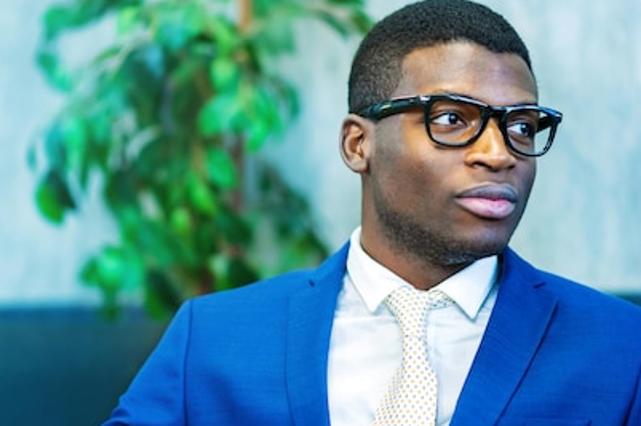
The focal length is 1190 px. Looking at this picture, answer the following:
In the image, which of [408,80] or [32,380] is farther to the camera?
[32,380]

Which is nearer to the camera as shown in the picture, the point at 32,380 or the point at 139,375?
the point at 139,375

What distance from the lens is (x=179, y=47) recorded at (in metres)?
2.52

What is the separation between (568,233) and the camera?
254 cm

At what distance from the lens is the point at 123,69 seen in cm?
265

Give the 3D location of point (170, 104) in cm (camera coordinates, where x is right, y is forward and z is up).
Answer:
(-36, 287, 26)

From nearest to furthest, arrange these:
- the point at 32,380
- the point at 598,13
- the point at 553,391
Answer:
the point at 553,391
the point at 32,380
the point at 598,13

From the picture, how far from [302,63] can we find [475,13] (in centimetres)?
141

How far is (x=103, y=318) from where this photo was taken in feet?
9.26

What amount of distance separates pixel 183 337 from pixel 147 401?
94mm

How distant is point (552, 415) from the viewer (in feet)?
4.55

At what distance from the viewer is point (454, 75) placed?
1.44 meters

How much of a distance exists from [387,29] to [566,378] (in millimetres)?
506

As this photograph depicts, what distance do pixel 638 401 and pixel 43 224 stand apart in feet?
6.62

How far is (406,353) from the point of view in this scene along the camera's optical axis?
145 cm

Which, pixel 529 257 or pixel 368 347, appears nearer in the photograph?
pixel 368 347

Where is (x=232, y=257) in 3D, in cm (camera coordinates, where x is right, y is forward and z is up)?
(-20, 273, -10)

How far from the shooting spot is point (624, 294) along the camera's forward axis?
8.04ft

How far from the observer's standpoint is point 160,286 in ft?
8.74

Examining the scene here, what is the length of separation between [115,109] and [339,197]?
1.87ft

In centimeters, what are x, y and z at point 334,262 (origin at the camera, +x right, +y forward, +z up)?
(2, 160, -7)

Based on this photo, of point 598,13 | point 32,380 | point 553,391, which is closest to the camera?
point 553,391

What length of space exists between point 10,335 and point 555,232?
1.17 metres
